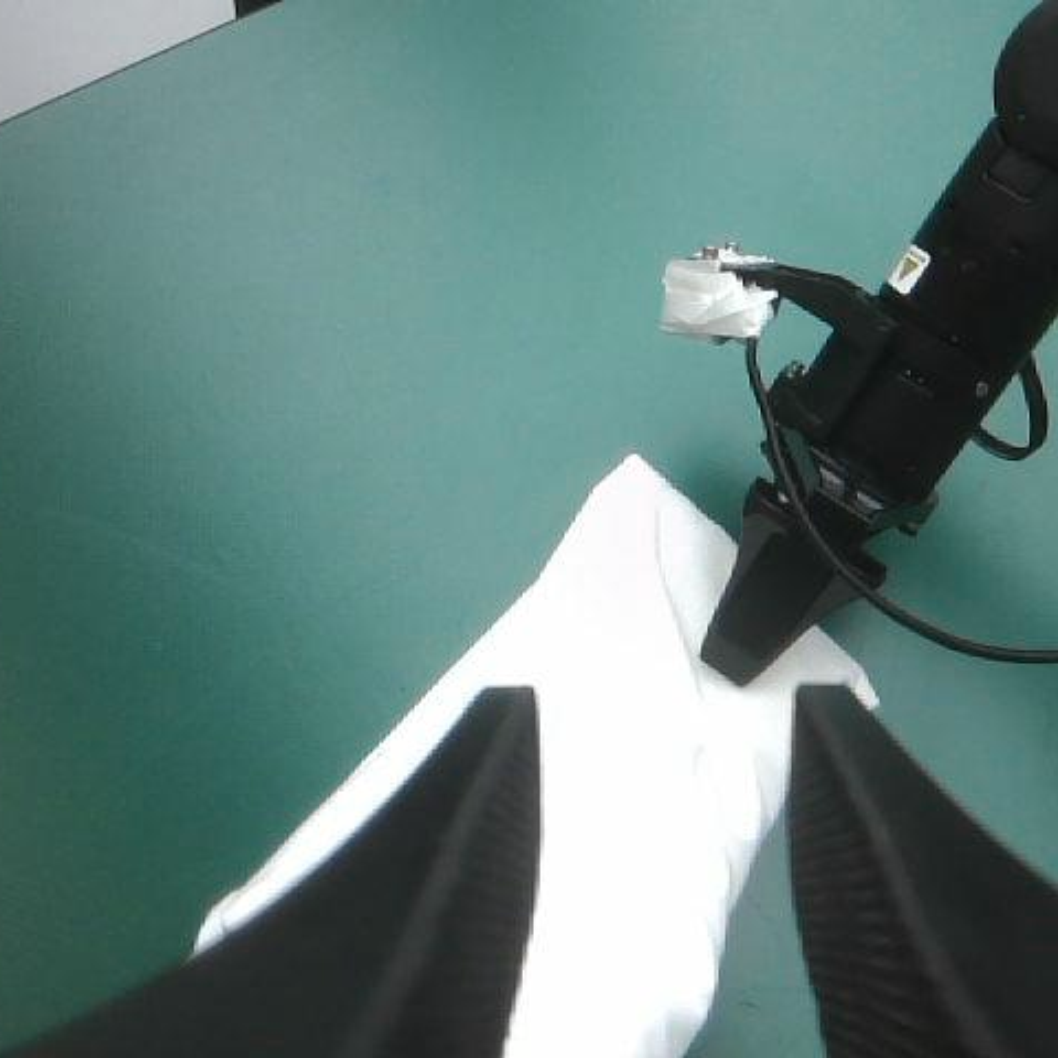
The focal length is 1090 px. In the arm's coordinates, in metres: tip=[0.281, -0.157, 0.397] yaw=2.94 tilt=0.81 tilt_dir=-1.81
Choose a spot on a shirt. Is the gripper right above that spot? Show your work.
Shirt: pixel (565, 730)
Going straight down, the gripper lands at: (650, 929)
Error right in the image ≈ -0.032 m
Error up in the image ≈ 0.074 m
Image right, in the arm's axes = (cos(yaw), sin(yaw)) = (cos(2.94), sin(2.94)) = (-0.980, 0.200)
Image up, in the arm's axes = (-sin(yaw), cos(yaw)) = (-0.200, -0.980)
Move = error right × image right + error up × image up = -0.032 × (-0.980, 0.200) + 0.074 × (-0.200, -0.980) = (0.017, -0.079) m
New position = tip + move = (0.281, -0.157) + (0.017, -0.079) = (0.298, -0.236) m
Distance to move = √(0.017² + (-0.079)²) = 0.081 m
Lined up (within 0.02 m)? 0.081 ≥ 0.02, so no
